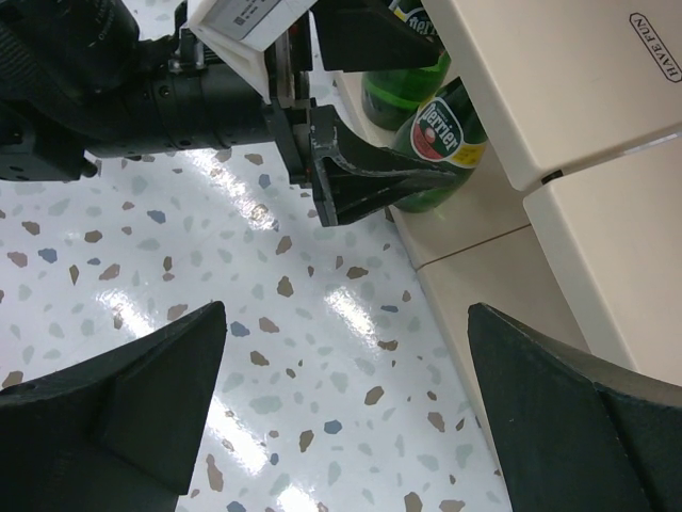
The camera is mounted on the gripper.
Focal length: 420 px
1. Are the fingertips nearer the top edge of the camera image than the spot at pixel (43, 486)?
Yes.
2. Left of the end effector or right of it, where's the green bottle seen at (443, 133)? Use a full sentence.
Relative to the end effector, the green bottle seen at (443, 133) falls on the right.
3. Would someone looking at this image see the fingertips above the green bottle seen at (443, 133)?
No.
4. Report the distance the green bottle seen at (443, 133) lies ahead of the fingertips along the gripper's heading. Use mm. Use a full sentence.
Moving straight along its axis, the tool tip reaches the level of the green bottle seen at (443, 133) after 155 millimetres.
